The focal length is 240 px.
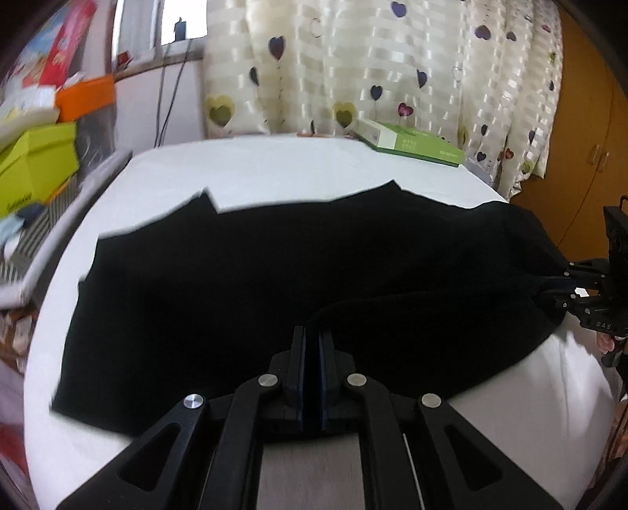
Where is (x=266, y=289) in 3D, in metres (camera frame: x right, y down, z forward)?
(-0.026, 0.012, 0.141)

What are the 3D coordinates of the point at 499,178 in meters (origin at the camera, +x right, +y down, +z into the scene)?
(0.780, -0.377, 0.714)

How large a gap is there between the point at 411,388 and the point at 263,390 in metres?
0.092

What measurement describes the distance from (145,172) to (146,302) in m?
0.267

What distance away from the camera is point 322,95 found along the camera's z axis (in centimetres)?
46.3

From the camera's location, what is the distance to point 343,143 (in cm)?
42.5

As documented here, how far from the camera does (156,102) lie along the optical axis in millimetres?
381

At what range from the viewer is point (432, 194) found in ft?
1.017

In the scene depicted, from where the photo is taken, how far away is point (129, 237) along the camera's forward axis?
161 mm

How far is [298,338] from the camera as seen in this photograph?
105 mm

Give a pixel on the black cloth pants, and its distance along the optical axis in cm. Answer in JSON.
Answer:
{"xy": [275, 283], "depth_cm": 14.4}

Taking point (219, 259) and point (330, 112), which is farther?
point (330, 112)

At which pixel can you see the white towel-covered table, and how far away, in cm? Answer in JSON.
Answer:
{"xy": [275, 173], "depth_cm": 28.9}

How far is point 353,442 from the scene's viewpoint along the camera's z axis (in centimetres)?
9.7

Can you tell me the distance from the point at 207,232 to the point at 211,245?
0.016 metres

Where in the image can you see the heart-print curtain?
[393,67]

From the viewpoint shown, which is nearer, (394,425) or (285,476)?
(394,425)

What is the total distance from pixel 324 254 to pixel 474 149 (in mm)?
837

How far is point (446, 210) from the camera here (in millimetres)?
242
